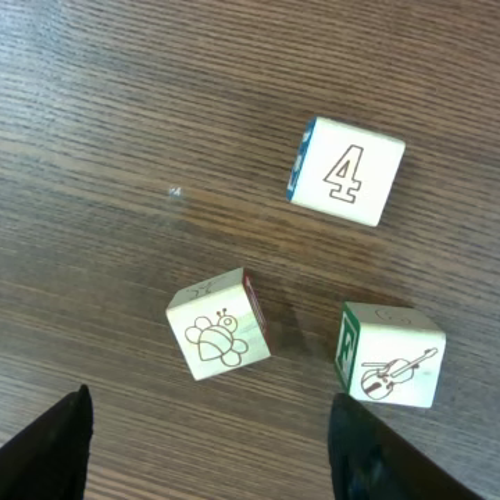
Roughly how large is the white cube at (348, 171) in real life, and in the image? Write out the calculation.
True span ≈ 3.2 cm
Endpoints: (298, 157), (391, 184)
Apparent span = √((391 - 298)² + (184 - 157)²) = 97 px
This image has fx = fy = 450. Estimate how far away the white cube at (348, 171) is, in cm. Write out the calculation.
Distance = focal length × true span / apparent span = 450 × 3.2 / 97 = 14.8 cm
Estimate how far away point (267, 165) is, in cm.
18.0
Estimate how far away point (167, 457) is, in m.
0.21
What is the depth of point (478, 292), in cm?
18.2
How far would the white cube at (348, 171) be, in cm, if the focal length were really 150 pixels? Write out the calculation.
Distance = focal length × true span / apparent span = 150 × 3.2 / 97 = 4.9 cm
